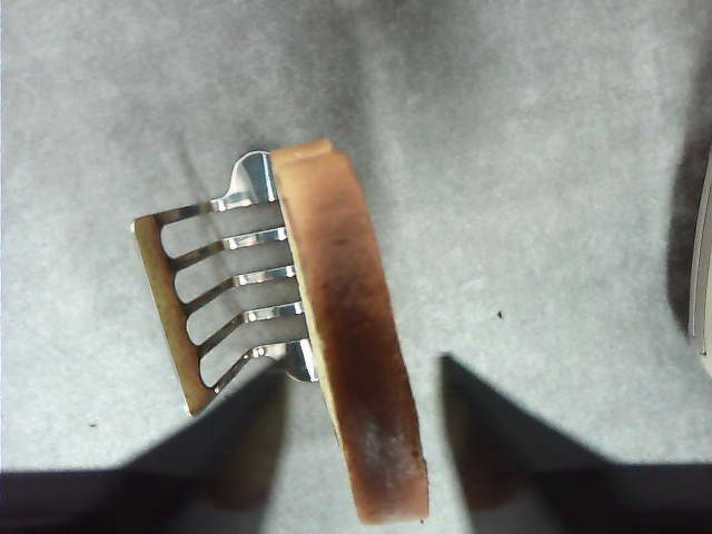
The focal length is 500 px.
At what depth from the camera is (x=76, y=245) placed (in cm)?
25.6

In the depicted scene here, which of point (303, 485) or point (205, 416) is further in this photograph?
point (303, 485)

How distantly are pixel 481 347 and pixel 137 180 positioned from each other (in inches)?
7.59

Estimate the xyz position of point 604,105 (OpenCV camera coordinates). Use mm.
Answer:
(113, -77, 240)

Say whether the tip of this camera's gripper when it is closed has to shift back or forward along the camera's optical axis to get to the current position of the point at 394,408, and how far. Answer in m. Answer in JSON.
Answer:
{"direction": "back", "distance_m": 0.027}

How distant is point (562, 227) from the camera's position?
0.824ft

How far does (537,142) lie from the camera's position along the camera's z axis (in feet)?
0.799

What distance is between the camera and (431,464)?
0.910 feet

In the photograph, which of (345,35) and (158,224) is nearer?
(158,224)

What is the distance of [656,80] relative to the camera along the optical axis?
237mm

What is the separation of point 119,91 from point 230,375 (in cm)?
14.6

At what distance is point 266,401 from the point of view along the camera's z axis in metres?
0.106

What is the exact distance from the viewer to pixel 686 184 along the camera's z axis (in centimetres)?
24.6

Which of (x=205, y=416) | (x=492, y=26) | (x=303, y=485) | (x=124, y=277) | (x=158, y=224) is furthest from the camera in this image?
(x=303, y=485)

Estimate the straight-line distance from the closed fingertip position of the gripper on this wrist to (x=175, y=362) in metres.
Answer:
0.100

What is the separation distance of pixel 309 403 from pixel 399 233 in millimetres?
103

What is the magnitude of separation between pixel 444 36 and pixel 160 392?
23.0 centimetres

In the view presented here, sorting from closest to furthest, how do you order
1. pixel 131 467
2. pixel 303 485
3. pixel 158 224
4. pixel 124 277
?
1. pixel 131 467
2. pixel 158 224
3. pixel 124 277
4. pixel 303 485

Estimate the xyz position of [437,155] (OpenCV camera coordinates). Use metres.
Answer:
(0.036, -0.055, 0.245)

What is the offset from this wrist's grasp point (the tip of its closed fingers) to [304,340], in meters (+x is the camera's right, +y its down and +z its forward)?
(-0.031, 0.011, 0.130)

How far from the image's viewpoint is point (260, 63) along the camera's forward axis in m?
0.239

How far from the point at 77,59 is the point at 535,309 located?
0.834ft

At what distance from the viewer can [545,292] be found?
25.8 centimetres

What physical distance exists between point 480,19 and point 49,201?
226mm

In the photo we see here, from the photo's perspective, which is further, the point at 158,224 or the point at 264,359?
the point at 264,359

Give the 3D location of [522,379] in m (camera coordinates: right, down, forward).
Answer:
(0.083, 0.059, 0.267)

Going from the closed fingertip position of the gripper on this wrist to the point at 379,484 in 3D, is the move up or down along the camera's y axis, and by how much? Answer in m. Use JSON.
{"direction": "down", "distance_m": 0.020}
